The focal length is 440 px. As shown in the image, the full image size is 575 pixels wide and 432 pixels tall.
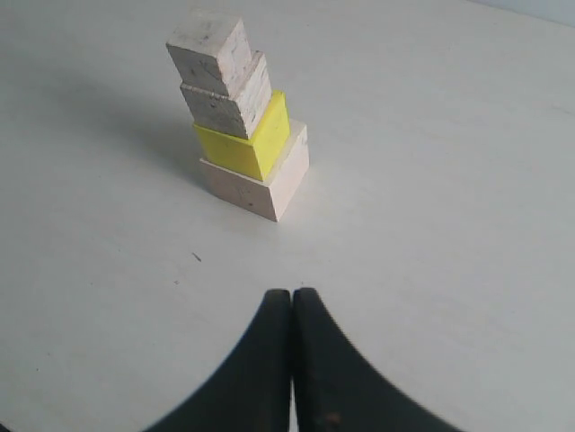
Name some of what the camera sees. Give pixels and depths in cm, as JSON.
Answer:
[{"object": "yellow cube", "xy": [246, 143], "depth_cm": 36.4}, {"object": "smaller wood cube", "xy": [230, 104], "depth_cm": 32.5}, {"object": "largest pale wood cube", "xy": [256, 184], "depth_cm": 41.6}, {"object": "smallest wood cube", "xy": [211, 49], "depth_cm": 29.4}]

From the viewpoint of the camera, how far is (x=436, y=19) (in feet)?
1.95

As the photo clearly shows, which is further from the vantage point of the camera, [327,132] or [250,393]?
[327,132]

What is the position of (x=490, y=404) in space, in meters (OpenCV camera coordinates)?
(0.173, 0.173, 0.378)

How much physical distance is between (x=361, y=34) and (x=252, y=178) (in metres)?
0.30

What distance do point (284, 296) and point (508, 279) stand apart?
1.250 ft

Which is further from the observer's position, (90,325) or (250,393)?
(90,325)

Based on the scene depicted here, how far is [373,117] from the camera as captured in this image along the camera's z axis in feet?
1.74

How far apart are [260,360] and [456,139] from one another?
47.6 centimetres

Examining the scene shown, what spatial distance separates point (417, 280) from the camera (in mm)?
433

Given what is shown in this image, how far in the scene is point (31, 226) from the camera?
0.51 meters

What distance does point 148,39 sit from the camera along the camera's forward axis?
0.63 meters

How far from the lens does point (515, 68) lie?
1.776 ft

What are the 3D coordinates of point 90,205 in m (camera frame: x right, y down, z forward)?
(-0.226, 0.007, 0.513)

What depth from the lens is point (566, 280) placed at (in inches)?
16.47

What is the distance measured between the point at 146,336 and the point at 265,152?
0.21 metres

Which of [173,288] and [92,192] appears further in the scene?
[92,192]

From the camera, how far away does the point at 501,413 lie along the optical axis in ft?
1.23
